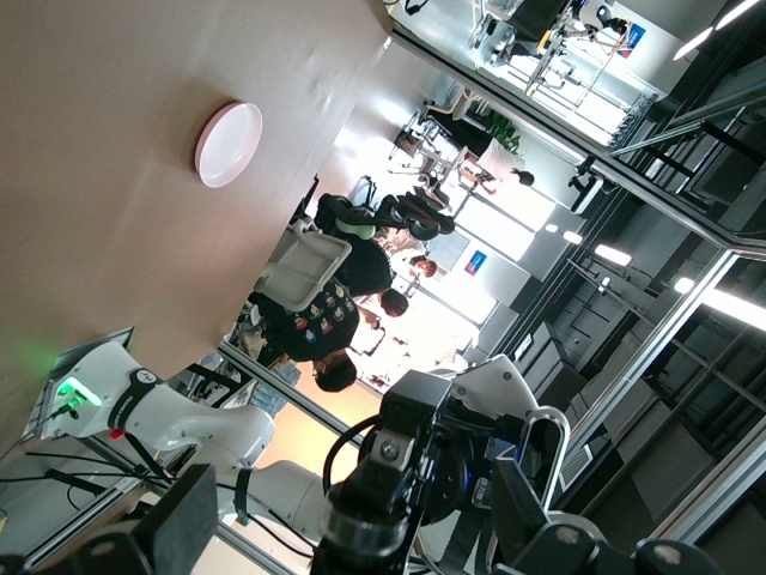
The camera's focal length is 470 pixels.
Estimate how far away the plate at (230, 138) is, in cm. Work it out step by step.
Actual size ≈ 18.0 cm
Edge pixels: (206, 185), (247, 103)
Size in the image = √((247 - 206)² + (185 - 103)²) = 92 px
Depth = focal length · actual size / size in the image = 470 · 18.0 / 92 = 92.0 cm
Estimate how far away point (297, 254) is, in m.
2.272
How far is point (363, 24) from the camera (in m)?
1.163
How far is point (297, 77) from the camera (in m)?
1.028
